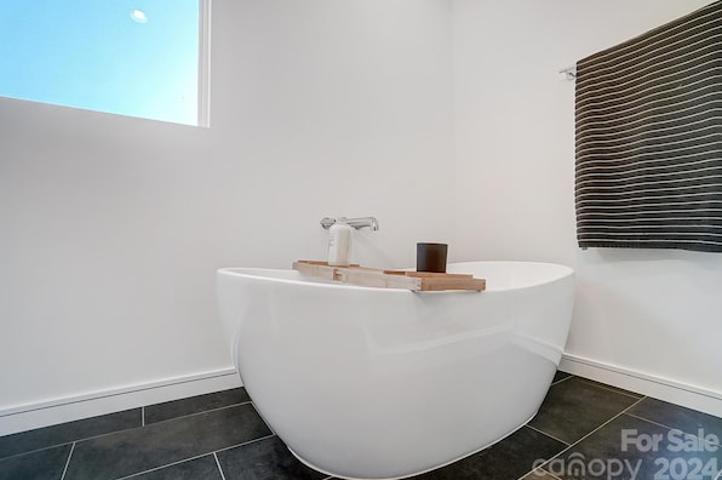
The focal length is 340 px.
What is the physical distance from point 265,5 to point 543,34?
1459 mm

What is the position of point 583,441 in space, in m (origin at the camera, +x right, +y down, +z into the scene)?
(0.72, 0.65, 1.10)

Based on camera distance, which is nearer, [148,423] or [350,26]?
[148,423]

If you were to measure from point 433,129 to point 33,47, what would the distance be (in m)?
1.96

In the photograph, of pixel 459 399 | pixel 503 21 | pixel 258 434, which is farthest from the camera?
pixel 503 21

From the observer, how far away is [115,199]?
1.30 meters

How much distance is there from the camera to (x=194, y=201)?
1455 millimetres

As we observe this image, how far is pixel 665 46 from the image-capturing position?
4.35 feet

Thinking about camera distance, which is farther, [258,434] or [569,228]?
[569,228]

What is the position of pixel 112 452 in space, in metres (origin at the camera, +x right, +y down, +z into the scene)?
(-0.76, 0.65, 1.03)

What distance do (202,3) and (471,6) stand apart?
1.67 metres

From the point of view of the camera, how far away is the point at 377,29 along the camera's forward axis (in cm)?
205

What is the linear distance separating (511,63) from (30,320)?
255cm

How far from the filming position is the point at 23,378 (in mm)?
1146

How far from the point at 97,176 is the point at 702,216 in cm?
222

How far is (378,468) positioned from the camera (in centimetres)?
88

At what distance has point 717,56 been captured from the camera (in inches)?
47.5

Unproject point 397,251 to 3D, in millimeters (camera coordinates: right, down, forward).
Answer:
(223, 70, 2044)

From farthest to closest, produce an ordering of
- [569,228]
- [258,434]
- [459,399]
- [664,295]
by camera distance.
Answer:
[569,228] > [664,295] > [258,434] > [459,399]

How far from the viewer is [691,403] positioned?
1.32 meters

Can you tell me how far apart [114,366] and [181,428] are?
376mm

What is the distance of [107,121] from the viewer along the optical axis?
51.1 inches

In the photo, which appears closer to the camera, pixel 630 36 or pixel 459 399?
pixel 459 399
